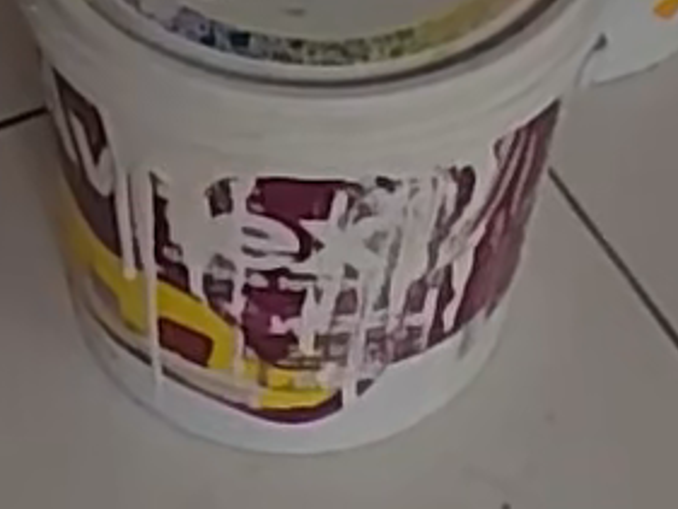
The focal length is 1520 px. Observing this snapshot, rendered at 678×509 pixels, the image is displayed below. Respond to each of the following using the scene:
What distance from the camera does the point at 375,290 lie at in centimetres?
47.7

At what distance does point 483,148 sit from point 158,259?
11.3 centimetres

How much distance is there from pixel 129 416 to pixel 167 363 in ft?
0.157

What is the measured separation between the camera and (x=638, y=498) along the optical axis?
56.6 centimetres

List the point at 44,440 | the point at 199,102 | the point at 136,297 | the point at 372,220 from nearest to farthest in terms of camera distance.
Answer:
the point at 199,102, the point at 372,220, the point at 136,297, the point at 44,440

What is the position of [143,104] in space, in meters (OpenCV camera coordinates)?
(-0.053, -0.040, 0.411)

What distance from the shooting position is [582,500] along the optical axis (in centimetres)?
56.3

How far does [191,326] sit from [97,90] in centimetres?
11.1

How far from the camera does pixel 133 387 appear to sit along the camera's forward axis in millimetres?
572

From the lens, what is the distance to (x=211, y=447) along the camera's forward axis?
1.856 ft

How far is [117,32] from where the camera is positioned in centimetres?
41.1

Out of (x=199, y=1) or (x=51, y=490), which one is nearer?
(x=199, y=1)

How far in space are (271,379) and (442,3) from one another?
160 millimetres

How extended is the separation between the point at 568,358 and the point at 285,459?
0.114 meters

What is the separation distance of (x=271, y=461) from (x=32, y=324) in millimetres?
108

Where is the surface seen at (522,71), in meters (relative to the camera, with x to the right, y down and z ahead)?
(0.050, -0.050, 0.410)

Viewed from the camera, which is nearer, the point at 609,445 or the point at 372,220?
the point at 372,220

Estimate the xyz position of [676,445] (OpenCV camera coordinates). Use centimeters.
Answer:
(12.7, 7.1, 57.6)

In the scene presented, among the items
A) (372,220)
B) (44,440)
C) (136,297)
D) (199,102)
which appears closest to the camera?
(199,102)

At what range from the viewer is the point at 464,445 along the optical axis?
1.859 ft

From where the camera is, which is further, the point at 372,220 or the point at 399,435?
the point at 399,435

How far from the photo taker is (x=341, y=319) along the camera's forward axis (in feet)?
1.606

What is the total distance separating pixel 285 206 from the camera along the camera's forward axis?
436 mm
